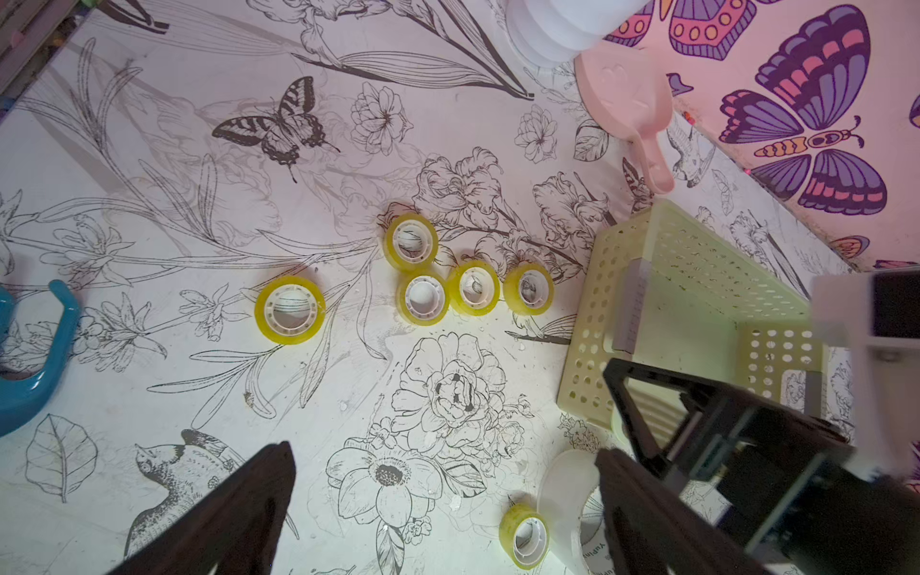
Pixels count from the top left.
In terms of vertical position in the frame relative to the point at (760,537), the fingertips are further up.
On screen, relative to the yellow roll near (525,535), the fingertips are higher.
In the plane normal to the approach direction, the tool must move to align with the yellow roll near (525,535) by 7.5 cm right and 24.2 cm down.
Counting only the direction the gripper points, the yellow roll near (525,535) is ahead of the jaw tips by 10.4 cm.
